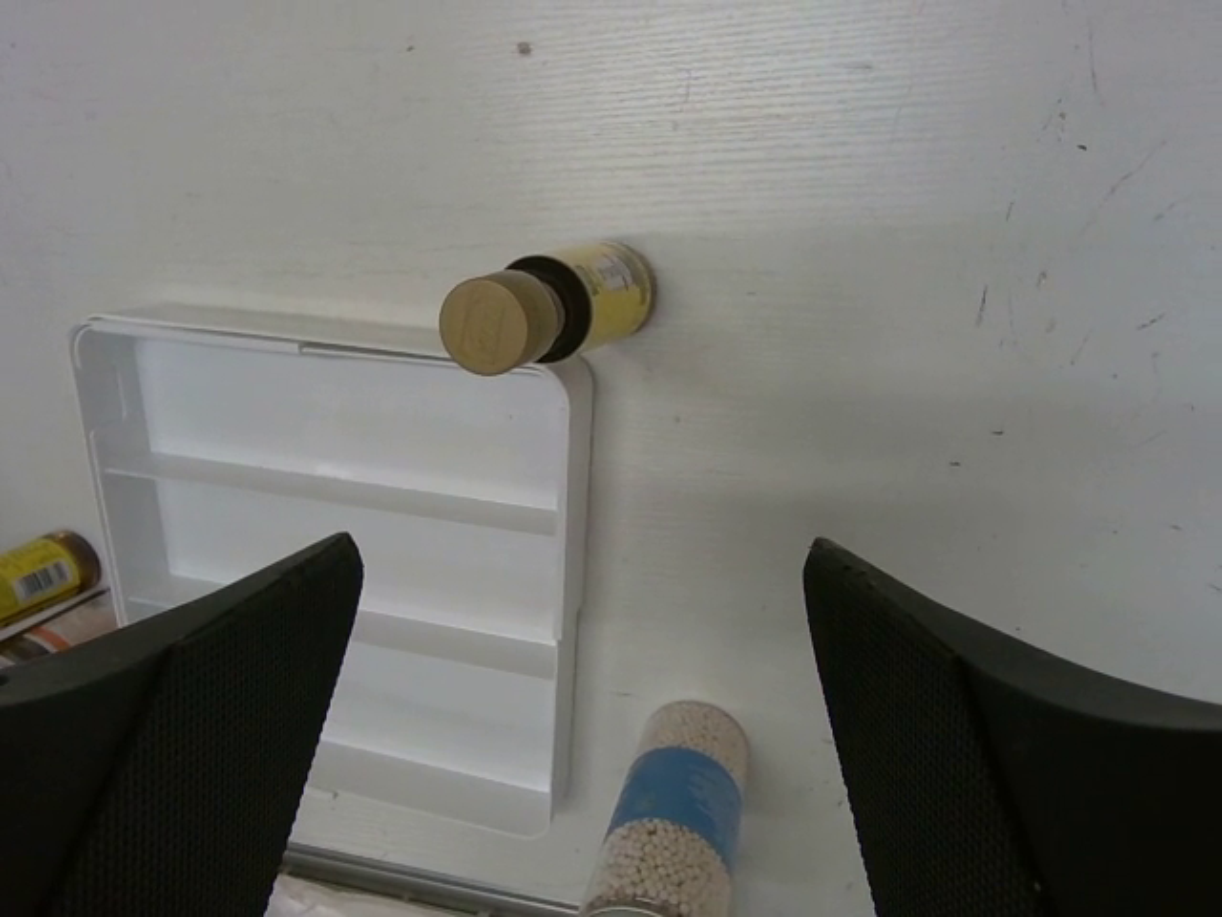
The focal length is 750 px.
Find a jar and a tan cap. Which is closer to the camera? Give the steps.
Jar: at (562, 304), depth ≈ 23.8 cm
Tan cap: at (499, 316), depth ≈ 20.9 cm
Depths: 20.9 < 23.8
Answer: tan cap
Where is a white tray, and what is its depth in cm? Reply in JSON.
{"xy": [252, 434], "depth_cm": 41.4}
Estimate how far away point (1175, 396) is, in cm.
30.5
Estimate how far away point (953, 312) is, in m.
0.317
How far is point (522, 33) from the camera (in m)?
0.326
